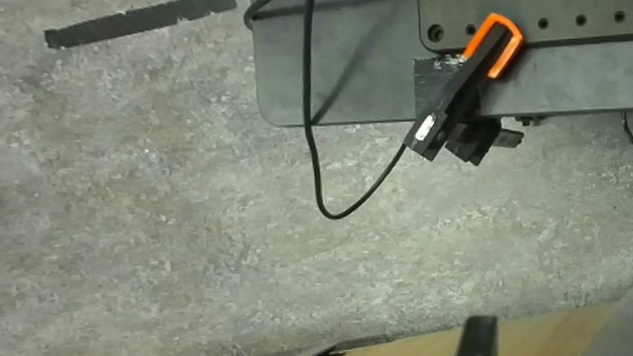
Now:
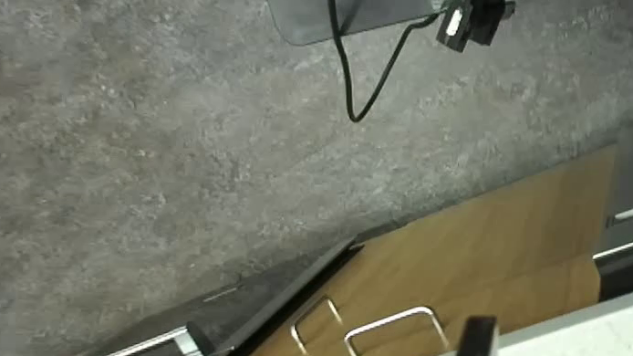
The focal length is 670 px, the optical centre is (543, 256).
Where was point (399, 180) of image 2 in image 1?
[401, 294]
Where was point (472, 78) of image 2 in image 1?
[494, 209]
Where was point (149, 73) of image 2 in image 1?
[192, 146]
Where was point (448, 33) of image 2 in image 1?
[416, 137]
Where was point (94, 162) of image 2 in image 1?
[116, 217]
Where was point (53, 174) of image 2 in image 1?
[74, 222]
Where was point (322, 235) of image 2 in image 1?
[311, 335]
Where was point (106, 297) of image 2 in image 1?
[84, 352]
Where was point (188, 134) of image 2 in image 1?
[211, 209]
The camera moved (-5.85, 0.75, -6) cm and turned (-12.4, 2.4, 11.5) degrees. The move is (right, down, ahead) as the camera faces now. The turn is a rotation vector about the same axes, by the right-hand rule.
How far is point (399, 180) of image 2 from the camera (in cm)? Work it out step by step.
Match in image 1: (401, 294)
Lens distortion: small
Without the rotation = (401, 294) rotated by (12.4, -2.4, -11.5) degrees = (366, 180)
Parallax in x = 366 - 399 = -33 px
Pixels from centre = 366 - 543 = -177 px
Depth = (focal length * move right - pixels from centre * move ahead) / parallax = (670 * (-5.85) - (-177) * (-6)) / (-33) = (-3919.5 - 1062) / (-33) = -4981.5 / (-33) = 151.0 cm
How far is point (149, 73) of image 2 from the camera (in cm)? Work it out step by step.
Match in image 1: (192, 146)
Lens distortion: small
Without the rotation = (192, 146) rotated by (12.4, -2.4, -11.5) degrees = (105, 69)
Parallax in x = 105 - 149 = -44 px
Pixels from centre = 105 - 543 = -438 px
Depth = (focal length * move right - pixels from centre * move ahead) / parallax = (670 * (-5.85) - (-438) * (-6)) / (-44) = (-3919.5 - 2628) / (-44) = -6547.5 / (-44) = 148.8 cm
